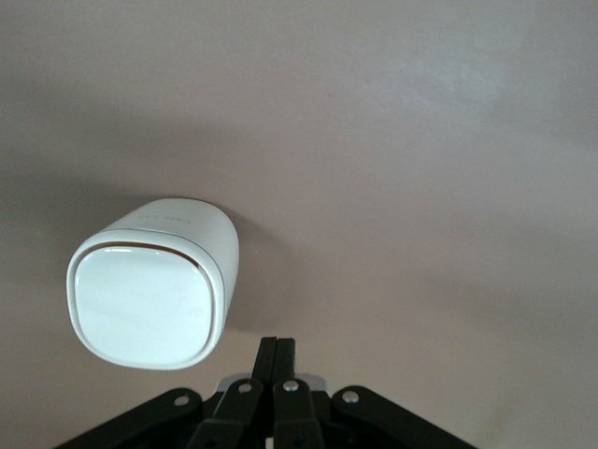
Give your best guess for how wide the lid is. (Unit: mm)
115

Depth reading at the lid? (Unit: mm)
292

